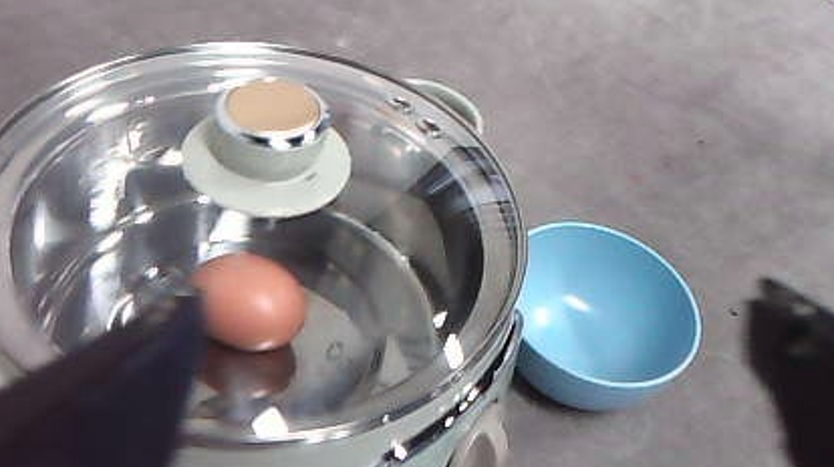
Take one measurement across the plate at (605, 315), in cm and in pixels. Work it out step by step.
True span ≈ 11.1 cm
Opposite edges: (601, 411), (621, 231)
Span in pixels = √((621 - 601)² + (411 - 231)²) = 181 px
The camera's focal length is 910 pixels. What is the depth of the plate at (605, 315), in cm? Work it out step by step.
Depth = focal length · true span / span in pixels = 910 · 11.1 / 181 = 55.8 cm
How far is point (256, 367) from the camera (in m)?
0.448
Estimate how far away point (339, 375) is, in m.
0.460
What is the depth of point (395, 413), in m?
0.351
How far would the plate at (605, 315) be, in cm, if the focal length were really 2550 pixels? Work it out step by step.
Depth = focal length · true span / span in pixels = 2550 · 11.1 / 181 = 156.4 cm
